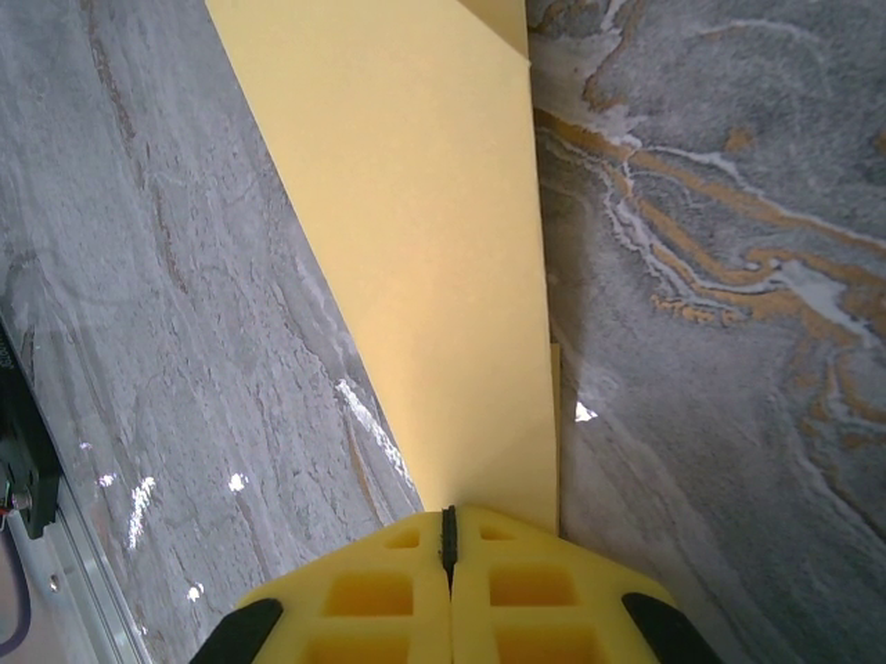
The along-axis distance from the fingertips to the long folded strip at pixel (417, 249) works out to 1.5 centimeters.
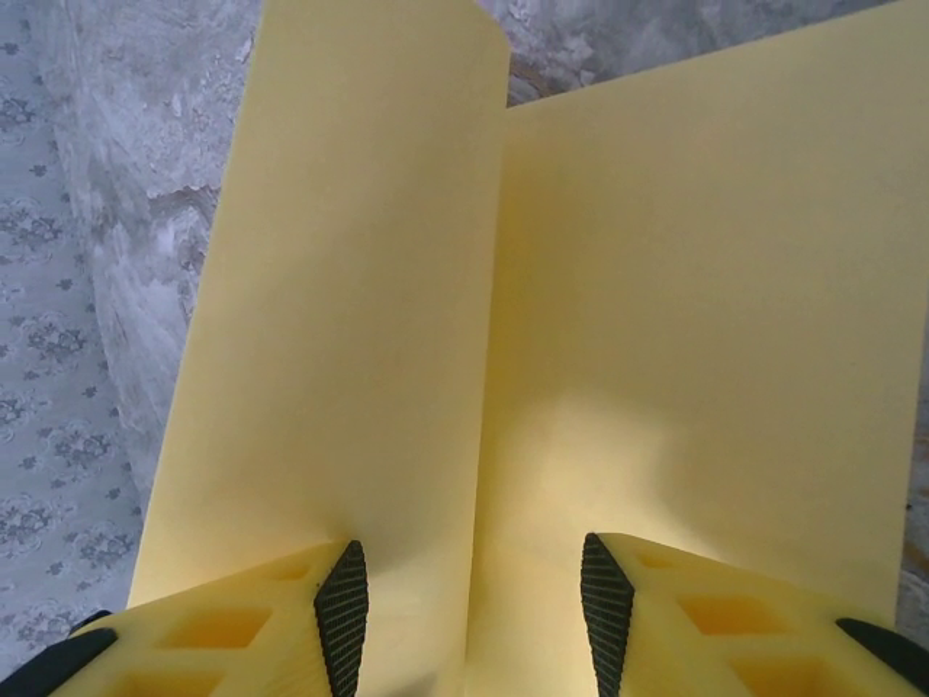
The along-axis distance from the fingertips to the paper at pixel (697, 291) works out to 1.4 centimeters.
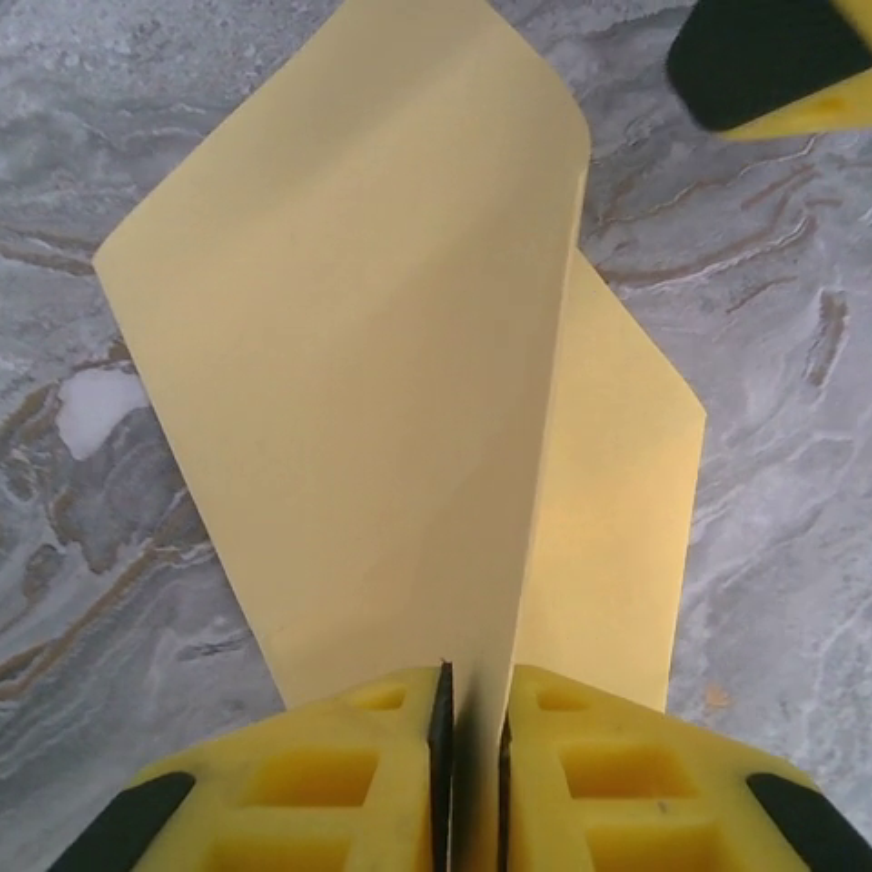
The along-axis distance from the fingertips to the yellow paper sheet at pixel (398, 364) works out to 6.7 centimeters.
